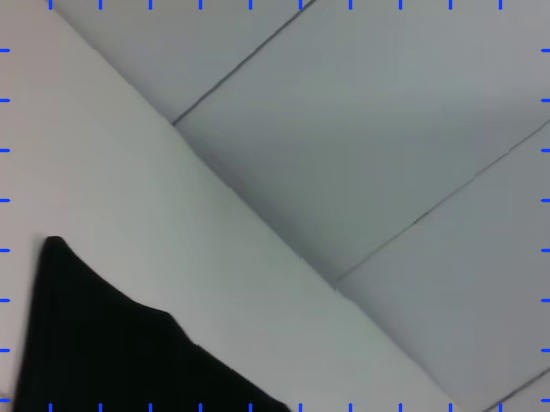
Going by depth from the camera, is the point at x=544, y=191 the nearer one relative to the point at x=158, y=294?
no
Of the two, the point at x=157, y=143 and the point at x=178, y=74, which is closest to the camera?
point at x=157, y=143
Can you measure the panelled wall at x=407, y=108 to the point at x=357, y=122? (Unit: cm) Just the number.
7.2
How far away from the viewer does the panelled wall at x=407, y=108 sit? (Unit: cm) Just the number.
91.5
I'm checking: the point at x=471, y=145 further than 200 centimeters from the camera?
no
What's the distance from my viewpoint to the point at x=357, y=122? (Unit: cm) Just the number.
91.7
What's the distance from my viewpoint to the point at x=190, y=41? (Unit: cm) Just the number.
84.9
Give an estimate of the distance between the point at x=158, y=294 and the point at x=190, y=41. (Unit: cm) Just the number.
45.1
